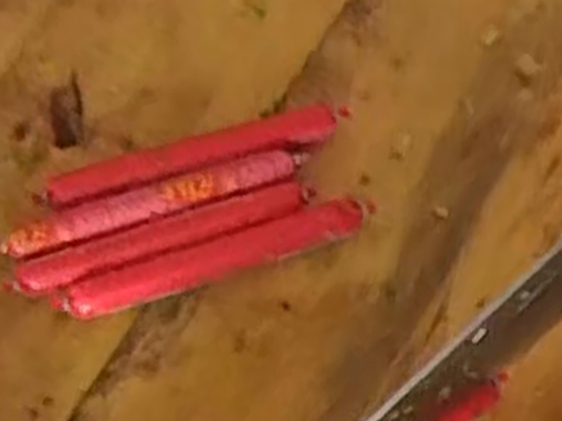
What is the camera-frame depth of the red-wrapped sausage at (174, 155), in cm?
49.5
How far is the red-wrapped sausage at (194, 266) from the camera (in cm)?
47.4
